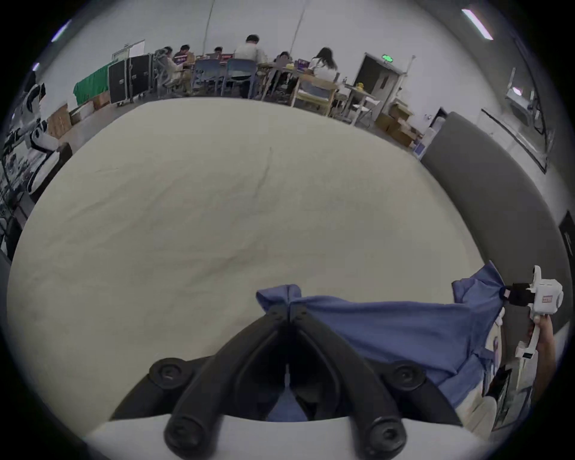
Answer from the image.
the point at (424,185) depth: 63.7 cm
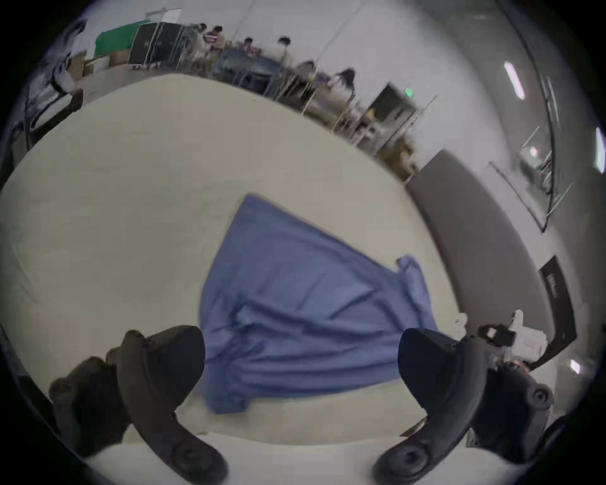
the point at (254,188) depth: 36.1 cm
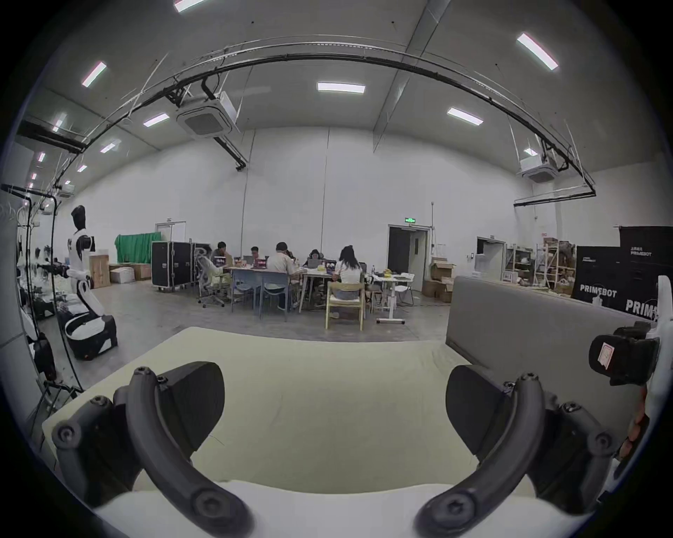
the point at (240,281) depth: 324.5 cm
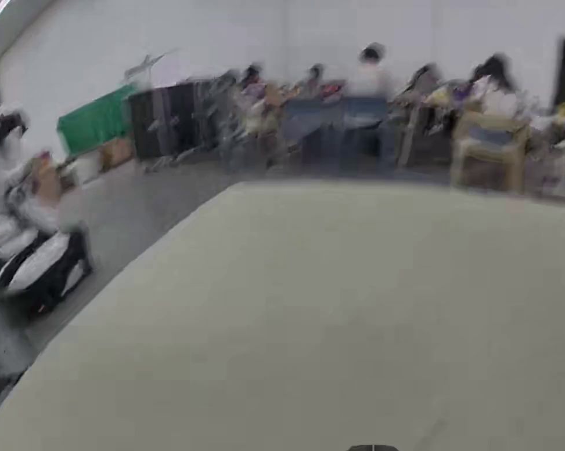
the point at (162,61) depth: 663.8 cm
